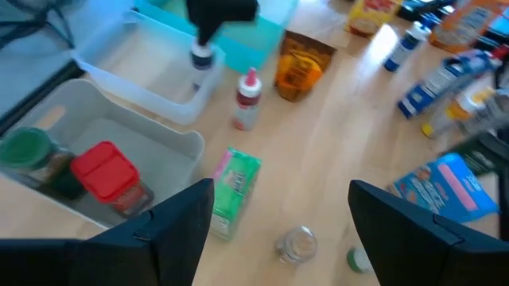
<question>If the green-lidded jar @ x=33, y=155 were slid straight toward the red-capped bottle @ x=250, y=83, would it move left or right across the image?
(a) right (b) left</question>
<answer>a</answer>
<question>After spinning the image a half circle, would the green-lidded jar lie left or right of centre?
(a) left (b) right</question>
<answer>b</answer>
